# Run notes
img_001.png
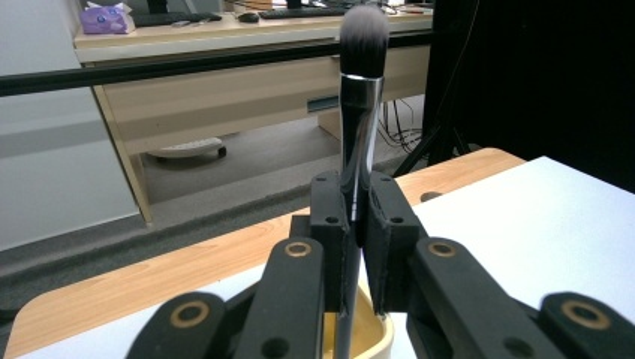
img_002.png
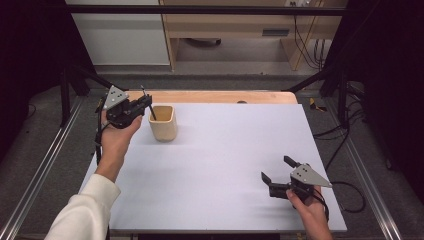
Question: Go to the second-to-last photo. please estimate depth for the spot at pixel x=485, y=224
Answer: 44 centimetres

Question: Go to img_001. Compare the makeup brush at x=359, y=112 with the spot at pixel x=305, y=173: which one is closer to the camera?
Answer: the makeup brush at x=359, y=112

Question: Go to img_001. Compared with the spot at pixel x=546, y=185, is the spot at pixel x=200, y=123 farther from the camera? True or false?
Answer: true

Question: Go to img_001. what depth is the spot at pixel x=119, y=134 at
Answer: 120 centimetres

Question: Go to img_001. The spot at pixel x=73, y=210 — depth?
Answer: 122 centimetres

